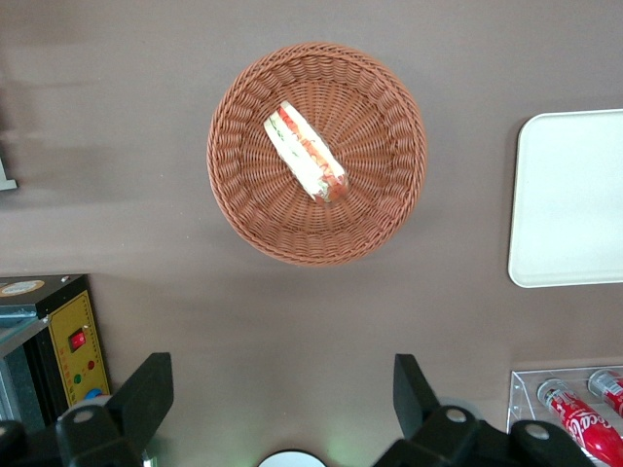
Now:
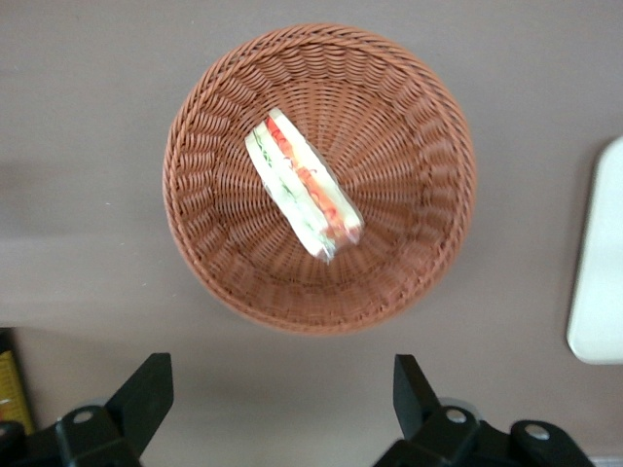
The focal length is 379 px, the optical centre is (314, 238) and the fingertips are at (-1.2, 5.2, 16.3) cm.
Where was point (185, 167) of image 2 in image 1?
[222, 144]
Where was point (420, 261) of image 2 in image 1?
[391, 209]
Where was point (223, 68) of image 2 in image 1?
[249, 74]
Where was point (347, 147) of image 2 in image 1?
[336, 128]
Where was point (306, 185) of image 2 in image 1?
[307, 150]
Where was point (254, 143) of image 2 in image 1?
[270, 126]
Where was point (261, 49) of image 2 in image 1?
[275, 60]
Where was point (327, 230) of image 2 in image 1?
[322, 177]
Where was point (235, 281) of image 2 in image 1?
[257, 228]
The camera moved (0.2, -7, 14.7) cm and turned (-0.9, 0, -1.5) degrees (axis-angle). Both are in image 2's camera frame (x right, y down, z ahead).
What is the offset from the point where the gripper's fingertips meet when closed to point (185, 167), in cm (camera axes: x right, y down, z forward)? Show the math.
Match in image 1: (222, 144)
Lens distortion: small
Without the rotation = (222, 144) rotated by (0.9, 0, 1.5) degrees = (224, 135)
Parallax in x = 224 - 185 = 39 px
Pixels from centre = 224 - 314 = -90 px
Depth = (focal length * move right - pixels from centre * move ahead) / parallax = (379 * 0.2 - (-90) * 14.7) / 39 = (75.8 - (-1323)) / 39 = 1398.8 / 39 = 35.9 cm
Right of the camera = (x - centre x) * depth / focal length = (185 - 314) * 35.9 / 379 = -12.2 cm
Down from the camera = (y - centre y) * depth / focal length = (167 - 238) * 35.9 / 379 = -6.7 cm
From the fingertips = (right, down, depth) - fingertips = (-12.2, -6.7, 35.9) - (-1.2, 5.2, 16.3) = (-11.0, -11.9, 19.6) cm
Between the fingers? no
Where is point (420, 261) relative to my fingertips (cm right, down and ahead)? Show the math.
Match in image 1: (391, 209)
Lens distortion: small
Without the rotation = (391, 209) rotated by (0.9, 0, 1.5) degrees = (392, 205)
Parallax in y = 205 - 261 = -56 px
Pixels from centre = 205 - 238 = -33 px
Depth = (focal length * move down - pixels from centre * move ahead) / parallax = (379 * (-7) - (-33) * 14.7) / (-56) = (-2653 - (-485.1)) / (-56) = -2167.9 / (-56) = 38.7 cm
Right of the camera = (x - centre x) * depth / focal length = (420 - 314) * 38.7 / 379 = 10.8 cm
Down from the camera = (y - centre y) * depth / focal length = (261 - 238) * 38.7 / 379 = 2.3 cm
From the fingertips = (right, down, depth) - fingertips = (10.8, 2.3, 38.7) - (-1.2, 5.2, 16.3) = (12.0, -2.9, 22.4) cm
Between the fingers? no
